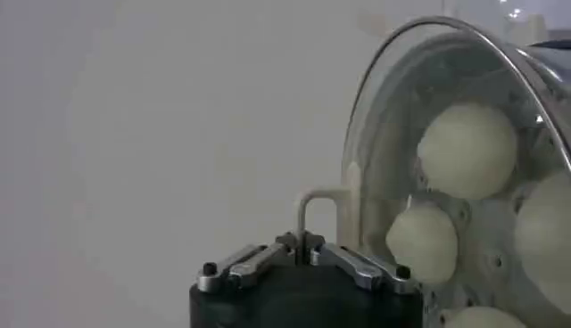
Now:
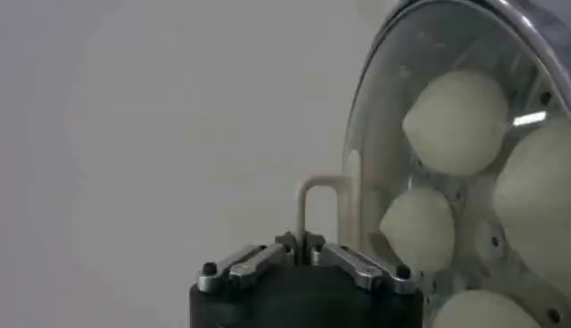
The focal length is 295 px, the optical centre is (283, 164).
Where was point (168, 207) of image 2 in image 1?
[164, 210]
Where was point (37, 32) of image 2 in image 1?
[25, 21]
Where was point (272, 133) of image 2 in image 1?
[271, 139]
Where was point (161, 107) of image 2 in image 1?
[160, 108]
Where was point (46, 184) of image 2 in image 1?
[33, 183]
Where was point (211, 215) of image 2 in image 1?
[207, 219]
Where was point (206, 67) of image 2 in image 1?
[207, 69]
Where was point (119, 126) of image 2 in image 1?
[115, 125]
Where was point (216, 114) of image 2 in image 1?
[216, 118]
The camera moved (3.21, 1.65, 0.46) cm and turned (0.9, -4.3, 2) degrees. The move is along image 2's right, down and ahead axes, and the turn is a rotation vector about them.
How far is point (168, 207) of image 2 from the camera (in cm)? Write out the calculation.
Match in image 1: (164, 210)
Lens distortion: small
Without the rotation = (164, 210) rotated by (-0.9, 4.3, -2) degrees = (190, 217)
Parallax in x = 190 - 168 = 22 px
Pixels from centre = 190 - 283 = -93 px
Depth = (focal length * move right - pixels from centre * move ahead) / parallax = (295 * 3.21 - (-93) * 0.46) / 22 = (946.95 - (-42.78)) / 22 = 989.73 / 22 = 45.0 cm
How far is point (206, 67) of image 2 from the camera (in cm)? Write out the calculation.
Match in image 1: (207, 69)
Lens distortion: small
Without the rotation = (207, 69) rotated by (-0.9, 4.3, -2) degrees = (227, 78)
Parallax in x = 227 - 206 = 21 px
Pixels from centre = 227 - 283 = -56 px
Depth = (focal length * move right - pixels from centre * move ahead) / parallax = (295 * 3.21 - (-56) * 0.46) / 21 = (946.95 - (-25.76)) / 21 = 972.71 / 21 = 46.3 cm
